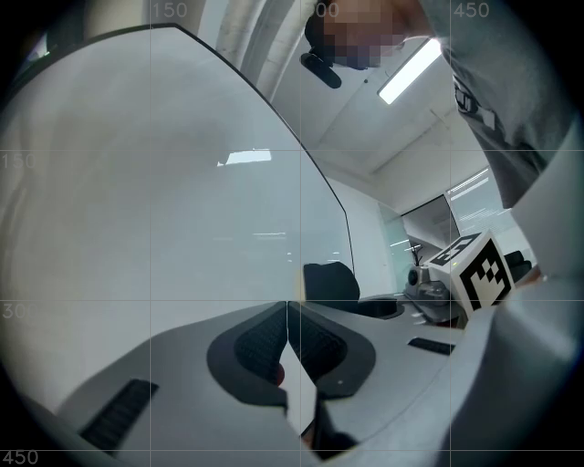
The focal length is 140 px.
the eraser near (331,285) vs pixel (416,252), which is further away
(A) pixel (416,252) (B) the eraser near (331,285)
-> (A) pixel (416,252)
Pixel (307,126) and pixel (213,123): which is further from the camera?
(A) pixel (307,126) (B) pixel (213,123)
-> (A) pixel (307,126)
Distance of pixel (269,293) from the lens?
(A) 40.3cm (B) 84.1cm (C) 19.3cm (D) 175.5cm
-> (C) 19.3cm
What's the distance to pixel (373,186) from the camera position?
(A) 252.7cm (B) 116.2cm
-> (A) 252.7cm
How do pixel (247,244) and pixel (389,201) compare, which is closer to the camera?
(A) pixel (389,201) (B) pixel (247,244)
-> (B) pixel (247,244)
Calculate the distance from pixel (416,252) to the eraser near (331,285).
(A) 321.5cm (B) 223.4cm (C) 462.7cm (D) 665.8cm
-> (A) 321.5cm
